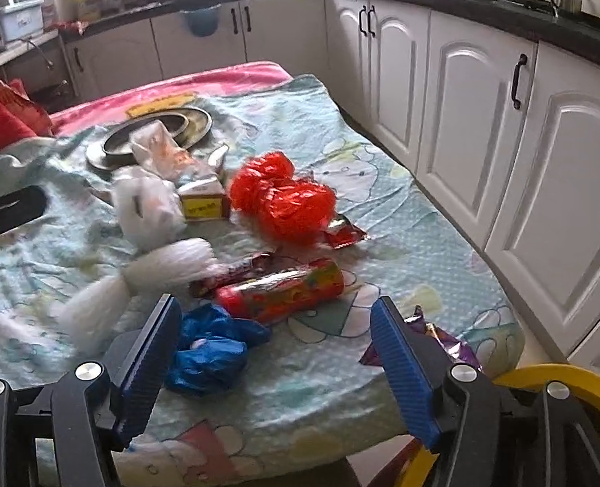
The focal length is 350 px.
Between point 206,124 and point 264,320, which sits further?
point 206,124

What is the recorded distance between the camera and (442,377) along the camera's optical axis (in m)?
0.080

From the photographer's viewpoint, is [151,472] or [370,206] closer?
[151,472]

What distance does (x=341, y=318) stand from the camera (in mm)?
256

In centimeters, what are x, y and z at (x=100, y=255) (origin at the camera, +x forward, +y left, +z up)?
(30.6, 19.6, -1.5)

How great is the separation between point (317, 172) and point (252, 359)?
0.780 feet

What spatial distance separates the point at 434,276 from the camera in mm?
281

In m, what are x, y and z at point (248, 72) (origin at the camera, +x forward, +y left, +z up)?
(0.695, 0.110, 0.371)

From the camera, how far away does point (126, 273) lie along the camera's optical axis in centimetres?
24.7

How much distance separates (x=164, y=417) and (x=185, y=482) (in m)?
0.048

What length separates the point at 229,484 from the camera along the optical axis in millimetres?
191

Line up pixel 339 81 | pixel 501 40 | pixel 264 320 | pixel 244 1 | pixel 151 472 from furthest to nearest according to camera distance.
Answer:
pixel 339 81
pixel 244 1
pixel 501 40
pixel 264 320
pixel 151 472

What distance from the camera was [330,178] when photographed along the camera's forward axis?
1.277 feet

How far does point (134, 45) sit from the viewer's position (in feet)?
4.247

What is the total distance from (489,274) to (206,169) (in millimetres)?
308

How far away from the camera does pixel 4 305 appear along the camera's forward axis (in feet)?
0.857

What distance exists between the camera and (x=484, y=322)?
9.67 inches

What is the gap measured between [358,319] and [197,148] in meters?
0.323

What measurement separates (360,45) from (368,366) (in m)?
1.393

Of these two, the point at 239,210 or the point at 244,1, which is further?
the point at 244,1

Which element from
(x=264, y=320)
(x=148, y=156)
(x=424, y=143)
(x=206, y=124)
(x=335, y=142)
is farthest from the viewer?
(x=424, y=143)

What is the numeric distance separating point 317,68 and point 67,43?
4.105ft

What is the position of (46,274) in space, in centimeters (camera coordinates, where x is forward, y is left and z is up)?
(29.3, 25.9, -3.8)
